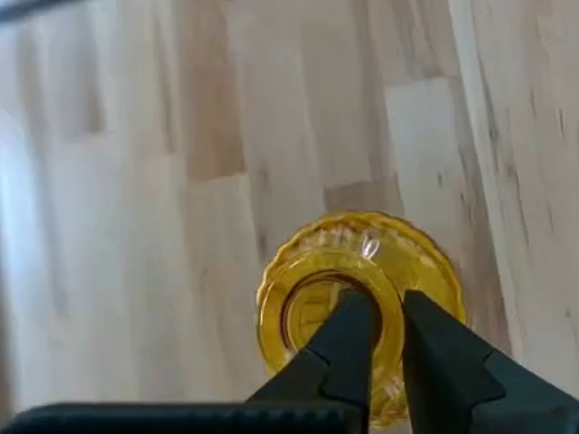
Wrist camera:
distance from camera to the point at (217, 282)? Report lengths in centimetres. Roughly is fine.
It's about 28 cm away.
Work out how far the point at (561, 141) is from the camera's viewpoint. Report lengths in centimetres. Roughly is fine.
Looks like 23 cm.
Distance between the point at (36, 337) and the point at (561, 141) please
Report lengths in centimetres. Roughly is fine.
That's roughly 34 cm.
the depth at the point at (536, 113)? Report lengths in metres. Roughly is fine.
Roughly 0.24 m.
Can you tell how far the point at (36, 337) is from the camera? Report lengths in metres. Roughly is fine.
Close to 0.32 m.
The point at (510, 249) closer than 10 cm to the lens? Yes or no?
no
